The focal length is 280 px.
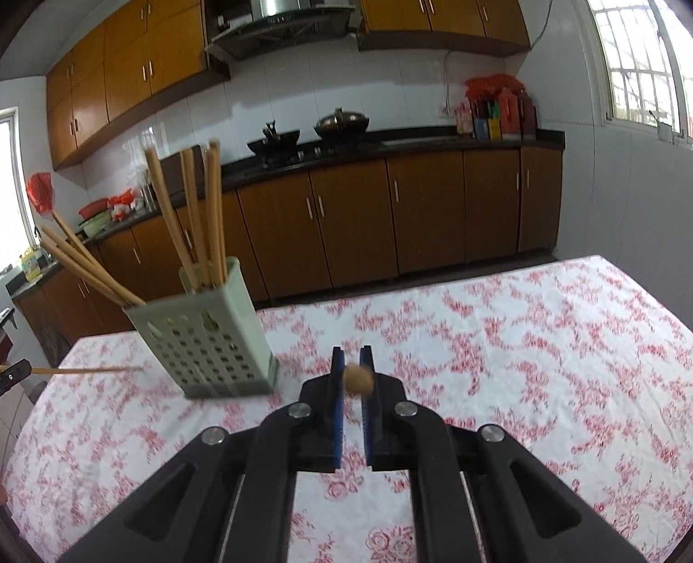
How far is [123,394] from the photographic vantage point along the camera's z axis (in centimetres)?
28.4

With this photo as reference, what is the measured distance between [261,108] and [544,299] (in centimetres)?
183.0

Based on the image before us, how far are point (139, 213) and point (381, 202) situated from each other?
1456 millimetres

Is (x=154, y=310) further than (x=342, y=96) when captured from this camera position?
No

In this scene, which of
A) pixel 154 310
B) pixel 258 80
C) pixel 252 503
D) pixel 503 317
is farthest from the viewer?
pixel 258 80

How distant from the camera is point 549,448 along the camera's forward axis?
6.25 inches

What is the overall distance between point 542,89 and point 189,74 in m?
2.10

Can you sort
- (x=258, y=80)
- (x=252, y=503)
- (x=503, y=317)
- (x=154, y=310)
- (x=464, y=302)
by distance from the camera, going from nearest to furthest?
(x=252, y=503)
(x=154, y=310)
(x=503, y=317)
(x=464, y=302)
(x=258, y=80)

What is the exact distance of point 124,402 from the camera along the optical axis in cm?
27.1

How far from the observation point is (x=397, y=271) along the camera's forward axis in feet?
4.97

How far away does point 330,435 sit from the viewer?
66 mm

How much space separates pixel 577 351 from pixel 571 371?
3.7 centimetres

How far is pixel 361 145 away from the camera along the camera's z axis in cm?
140.4

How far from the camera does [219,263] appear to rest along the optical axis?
0.20 m

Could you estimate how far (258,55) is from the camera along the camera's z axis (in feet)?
4.30

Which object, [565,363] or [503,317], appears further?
[503,317]

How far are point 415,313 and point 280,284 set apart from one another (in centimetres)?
123.0

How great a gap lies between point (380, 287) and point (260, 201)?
2.555ft

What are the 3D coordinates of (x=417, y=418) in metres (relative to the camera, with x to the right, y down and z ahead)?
(0.019, 0.037, 0.067)

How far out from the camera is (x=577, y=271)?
370 mm

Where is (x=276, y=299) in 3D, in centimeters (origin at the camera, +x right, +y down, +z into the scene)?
(-39.7, 10.1, 156.8)

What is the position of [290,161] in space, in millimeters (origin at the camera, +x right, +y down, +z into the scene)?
(-280, -596, 1291)
